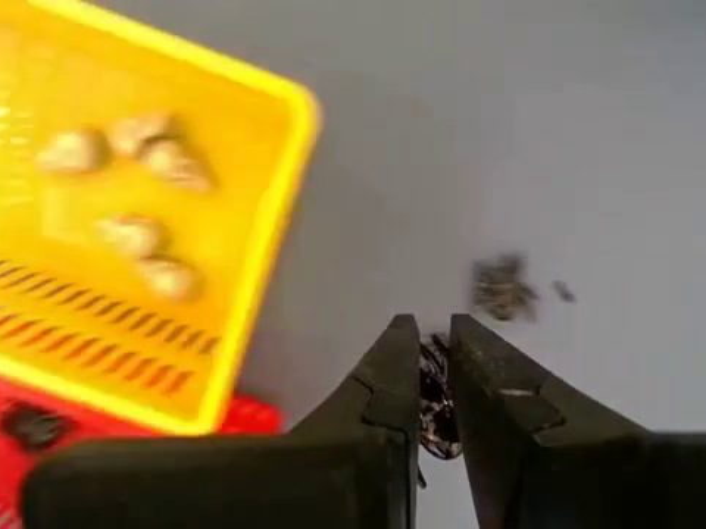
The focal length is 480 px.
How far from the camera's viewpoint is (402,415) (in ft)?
0.208

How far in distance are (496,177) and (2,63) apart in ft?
0.636

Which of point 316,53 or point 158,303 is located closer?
point 316,53

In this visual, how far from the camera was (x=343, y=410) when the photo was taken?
65 mm

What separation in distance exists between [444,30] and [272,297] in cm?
12.5

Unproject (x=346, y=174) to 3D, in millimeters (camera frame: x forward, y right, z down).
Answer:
(190, -2, -36)

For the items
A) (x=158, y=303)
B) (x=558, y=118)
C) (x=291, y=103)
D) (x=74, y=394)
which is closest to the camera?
(x=291, y=103)

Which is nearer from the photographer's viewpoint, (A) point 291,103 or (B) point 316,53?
(A) point 291,103

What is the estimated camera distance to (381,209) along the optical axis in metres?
0.191

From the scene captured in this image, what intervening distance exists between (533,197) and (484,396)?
13.0 cm

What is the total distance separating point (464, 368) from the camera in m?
0.087

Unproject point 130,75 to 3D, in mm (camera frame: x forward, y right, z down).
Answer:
(186, -84, -72)

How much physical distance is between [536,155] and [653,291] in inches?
2.93

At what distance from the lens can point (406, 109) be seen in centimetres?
18.3

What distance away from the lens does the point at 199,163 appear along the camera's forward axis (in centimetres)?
19.0

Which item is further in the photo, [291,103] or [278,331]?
[278,331]

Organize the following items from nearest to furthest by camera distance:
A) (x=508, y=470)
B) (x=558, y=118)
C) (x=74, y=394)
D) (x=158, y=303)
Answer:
(x=508, y=470) → (x=74, y=394) → (x=558, y=118) → (x=158, y=303)

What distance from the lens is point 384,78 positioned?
18.2 cm

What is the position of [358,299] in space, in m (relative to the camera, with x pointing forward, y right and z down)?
(0.199, 0.002, 0.014)

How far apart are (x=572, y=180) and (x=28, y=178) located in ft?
0.711

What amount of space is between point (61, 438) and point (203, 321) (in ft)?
0.300

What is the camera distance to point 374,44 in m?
0.180

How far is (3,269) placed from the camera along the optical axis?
0.198 metres
